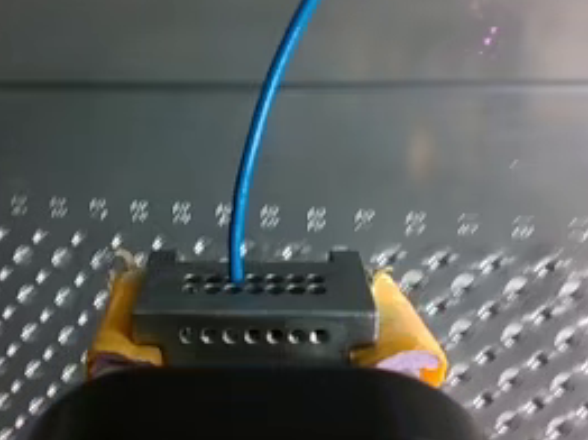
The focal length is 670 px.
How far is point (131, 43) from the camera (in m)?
0.28
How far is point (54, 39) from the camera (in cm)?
29.0
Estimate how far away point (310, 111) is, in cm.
27.0
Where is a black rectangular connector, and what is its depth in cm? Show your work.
Pixel: (295, 317)
Opposite edges: (135, 308), (373, 308)
Apparent size = 373 - 135 = 238 px
True size: about 4.0 cm
Depth = focal length * true size / apparent size = 670 * 4.0 / 238 = 11.3 cm
